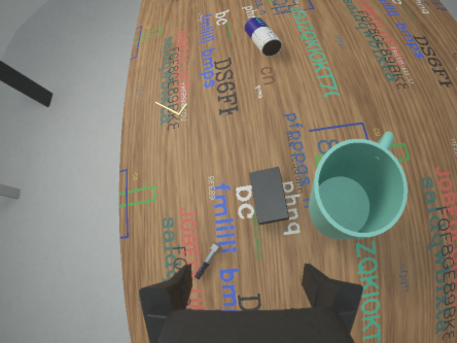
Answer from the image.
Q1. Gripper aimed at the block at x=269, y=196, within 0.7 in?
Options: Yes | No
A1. No

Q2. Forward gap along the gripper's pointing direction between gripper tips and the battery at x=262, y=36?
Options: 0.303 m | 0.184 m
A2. 0.184 m

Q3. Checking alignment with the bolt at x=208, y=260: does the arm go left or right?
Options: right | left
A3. left

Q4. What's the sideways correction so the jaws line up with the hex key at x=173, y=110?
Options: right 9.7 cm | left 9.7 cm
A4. left 9.7 cm

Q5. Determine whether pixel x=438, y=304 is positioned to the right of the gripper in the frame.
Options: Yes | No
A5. Yes

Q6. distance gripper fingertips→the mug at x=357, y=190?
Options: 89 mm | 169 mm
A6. 169 mm

